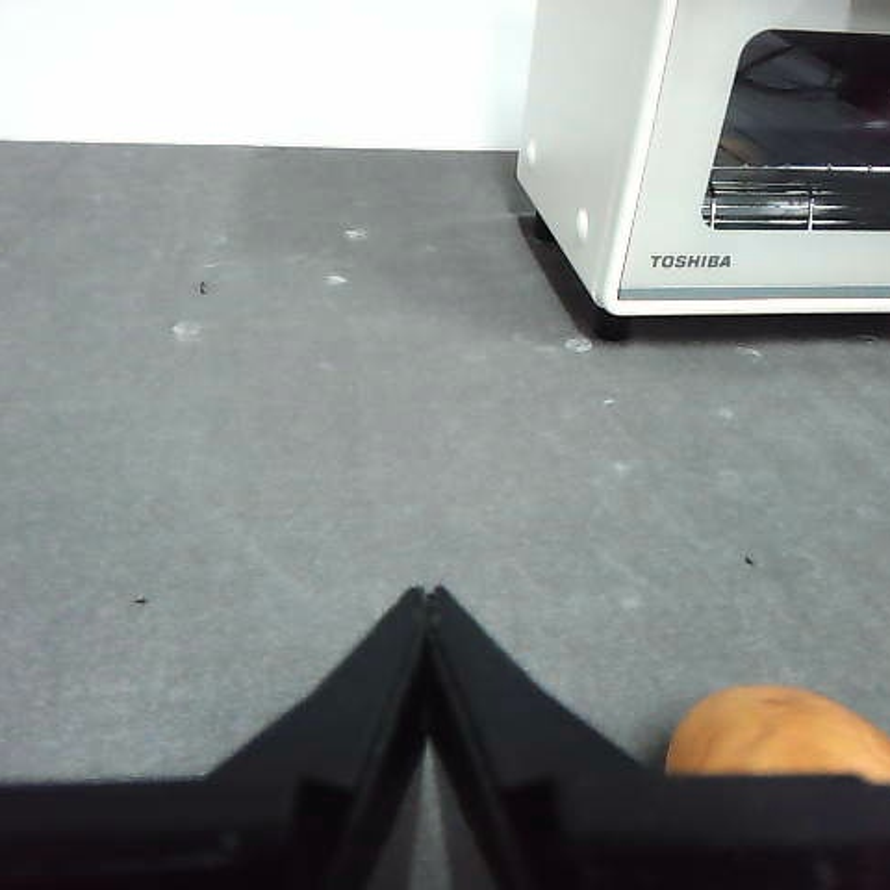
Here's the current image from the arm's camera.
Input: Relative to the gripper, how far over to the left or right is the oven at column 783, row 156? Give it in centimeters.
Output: right 16.2 cm
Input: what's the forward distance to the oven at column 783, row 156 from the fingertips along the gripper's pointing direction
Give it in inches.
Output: 12.0 in
